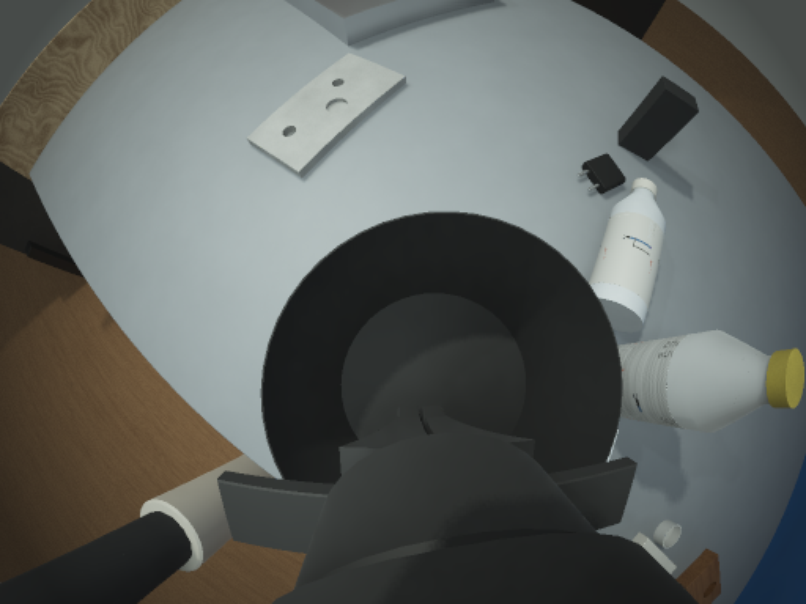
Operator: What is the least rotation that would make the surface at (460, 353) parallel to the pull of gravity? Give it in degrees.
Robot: 90°
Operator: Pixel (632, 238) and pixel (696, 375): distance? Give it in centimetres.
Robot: 14.8 centimeters
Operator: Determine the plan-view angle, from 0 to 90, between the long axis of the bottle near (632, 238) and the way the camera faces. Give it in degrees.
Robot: 32°
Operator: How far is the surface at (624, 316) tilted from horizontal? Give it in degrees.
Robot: 89°
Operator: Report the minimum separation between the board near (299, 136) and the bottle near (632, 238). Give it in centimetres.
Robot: 27.2 centimeters
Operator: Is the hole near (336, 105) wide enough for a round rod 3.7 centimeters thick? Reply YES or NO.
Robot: NO
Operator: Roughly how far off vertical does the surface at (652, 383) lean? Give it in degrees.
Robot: 0°
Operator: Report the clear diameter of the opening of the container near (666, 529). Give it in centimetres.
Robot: 2.8 centimeters
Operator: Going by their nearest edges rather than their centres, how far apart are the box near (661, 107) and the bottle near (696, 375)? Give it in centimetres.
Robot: 25.3 centimeters
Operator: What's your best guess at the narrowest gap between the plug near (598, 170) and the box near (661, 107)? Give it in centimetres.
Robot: 4.3 centimeters
